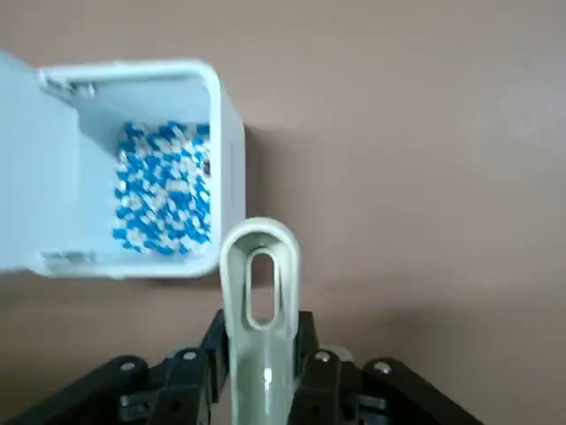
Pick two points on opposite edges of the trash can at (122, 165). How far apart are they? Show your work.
Actual size ≈ 15.2 cm
Opposite edges: (122, 62), (122, 277)
Apparent size = 277 - 62 = 215 px
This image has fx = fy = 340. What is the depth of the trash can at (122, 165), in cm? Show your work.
Distance from the camera = focal length × actual size / apparent size = 340 × 15.2 / 215 = 24.0 cm
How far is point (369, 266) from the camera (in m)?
0.344
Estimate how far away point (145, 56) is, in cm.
36.7
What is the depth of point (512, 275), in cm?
33.4
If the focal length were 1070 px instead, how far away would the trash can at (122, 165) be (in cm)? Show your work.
Distance from the camera = focal length × actual size / apparent size = 1070 × 15.2 / 215 = 75.6 cm
